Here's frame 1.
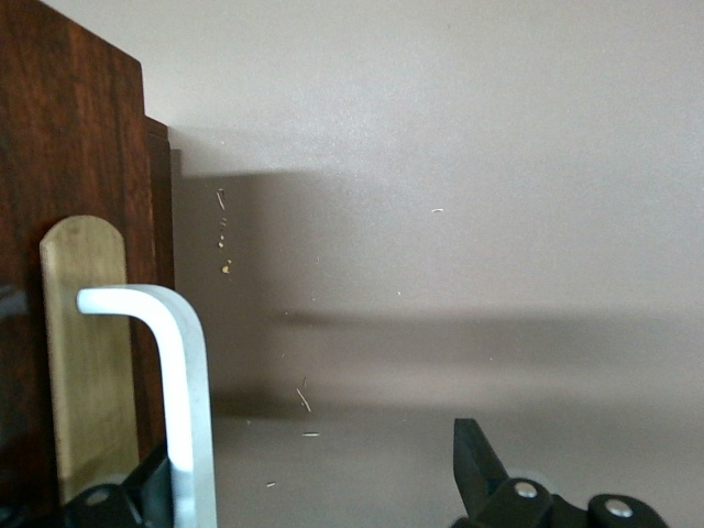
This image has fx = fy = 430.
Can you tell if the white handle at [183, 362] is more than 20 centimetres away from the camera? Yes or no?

No

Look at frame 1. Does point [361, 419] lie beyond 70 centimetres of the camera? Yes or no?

No

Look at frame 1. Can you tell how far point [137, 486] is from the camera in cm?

11.3 centimetres

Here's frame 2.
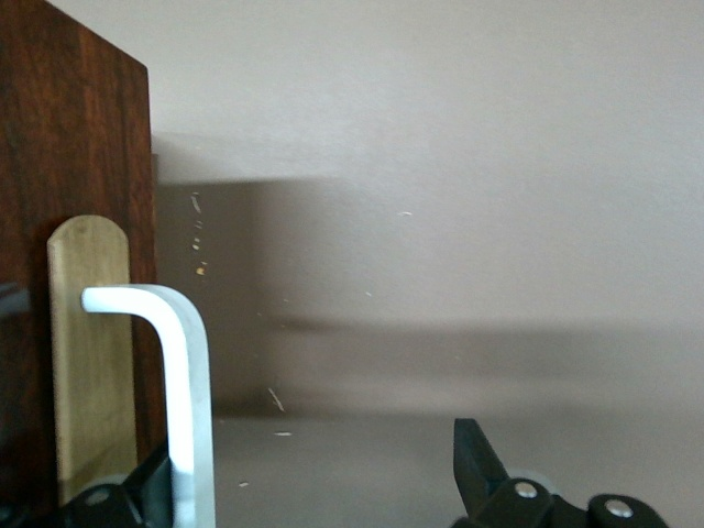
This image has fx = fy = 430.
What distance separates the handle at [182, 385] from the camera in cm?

11.8 centimetres

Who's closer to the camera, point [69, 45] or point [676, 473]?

Point [69, 45]

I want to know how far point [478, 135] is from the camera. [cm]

25.8 centimetres

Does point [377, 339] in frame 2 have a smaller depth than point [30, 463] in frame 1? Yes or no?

No

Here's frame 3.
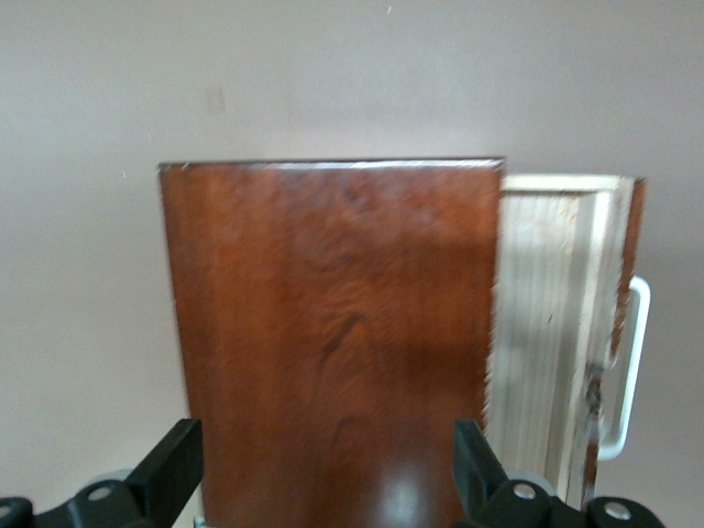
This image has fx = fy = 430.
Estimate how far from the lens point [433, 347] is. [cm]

31.9 centimetres

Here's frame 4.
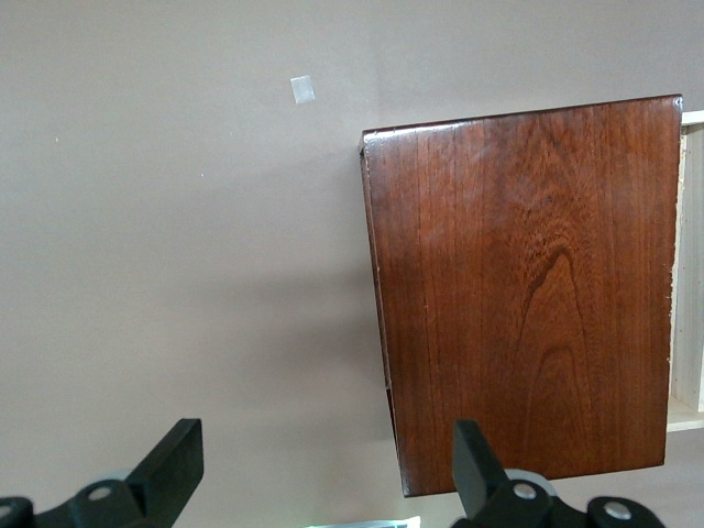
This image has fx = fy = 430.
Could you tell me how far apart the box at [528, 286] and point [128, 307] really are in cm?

50.9 centimetres

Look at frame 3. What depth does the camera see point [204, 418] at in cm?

37.6 centimetres

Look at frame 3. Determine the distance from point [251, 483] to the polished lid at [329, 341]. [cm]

16.5 centimetres

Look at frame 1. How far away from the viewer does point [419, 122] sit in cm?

25.5 centimetres

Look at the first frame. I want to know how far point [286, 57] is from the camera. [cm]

26.4 centimetres

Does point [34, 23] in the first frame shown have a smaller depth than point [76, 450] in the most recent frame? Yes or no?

Yes

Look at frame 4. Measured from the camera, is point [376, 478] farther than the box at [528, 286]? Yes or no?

Yes

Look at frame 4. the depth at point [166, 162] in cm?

53.9 centimetres

